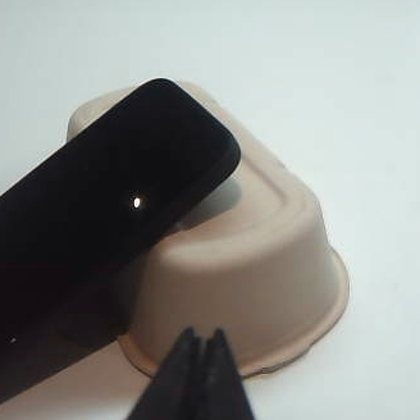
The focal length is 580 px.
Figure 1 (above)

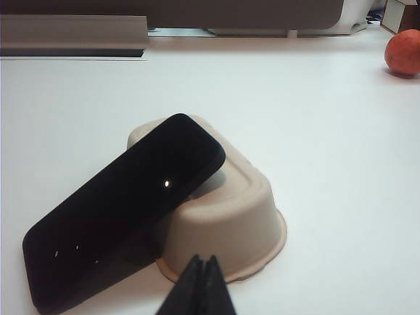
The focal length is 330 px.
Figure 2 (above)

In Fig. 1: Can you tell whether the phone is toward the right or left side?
left
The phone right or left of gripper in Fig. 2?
left
